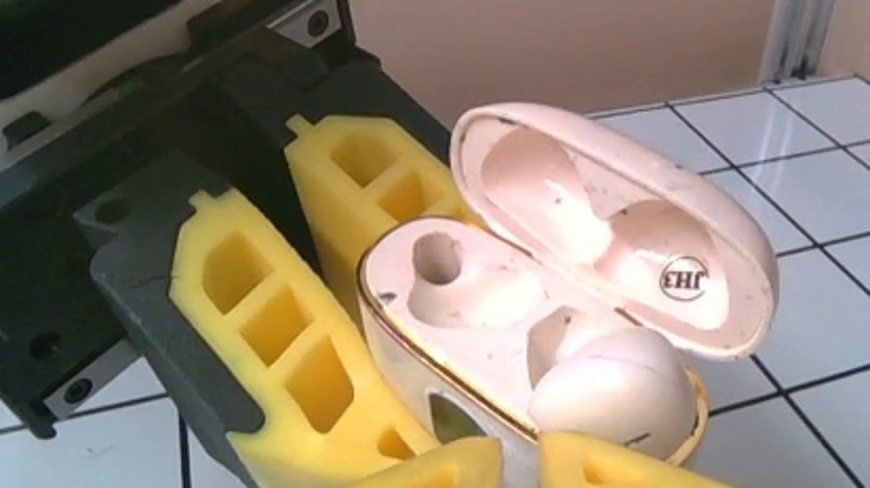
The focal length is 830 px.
Question: If you read the photo like a line of English text, does the earbud @ [620, 392] come before or after the middle?
A: after
B: before
Answer: A

Question: If this photo were cut into a left photo and a right photo, which one, right or left, would the earbud @ [620, 392] mostly be missing from?
A: left
B: right
Answer: A

Question: If the camera wanted to lean toward the lid, which way would it lean, right or left?
A: right
B: left
Answer: A

Question: For a person standing where the camera is and facing the same way, which hand, left or right, is farther from the lid?
A: left
B: right
Answer: A

Question: If a hook dragged the charging case @ [597, 240] horizontally until it reached the nearer side edge of the picture, would it move left or right?
A: right
B: left
Answer: A

Question: In a left-to-right scan of the image, is the charging case @ [597, 240] met before or after the midpoint?
A: after
B: before
Answer: A

